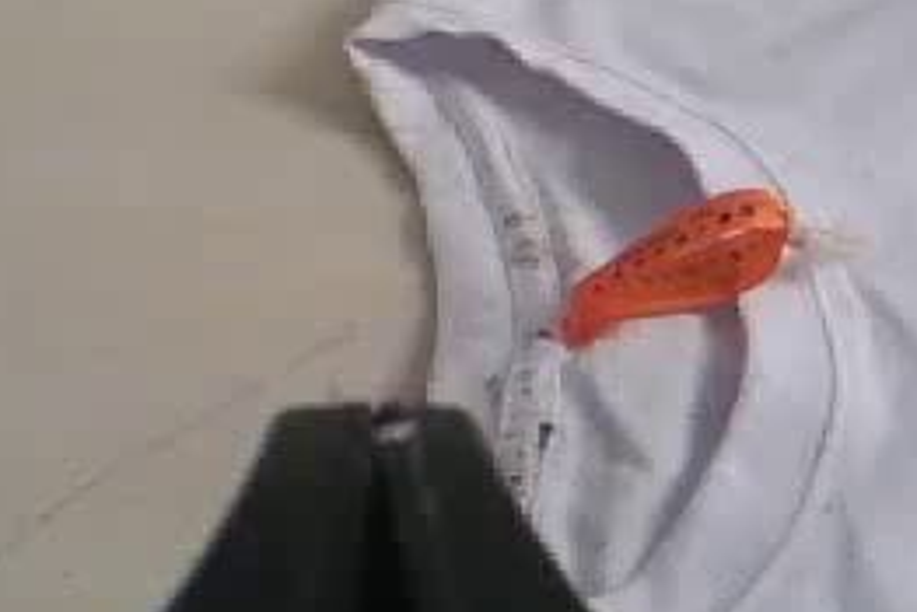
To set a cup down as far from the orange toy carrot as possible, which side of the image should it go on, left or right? Left
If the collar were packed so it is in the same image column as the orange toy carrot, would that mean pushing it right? Yes
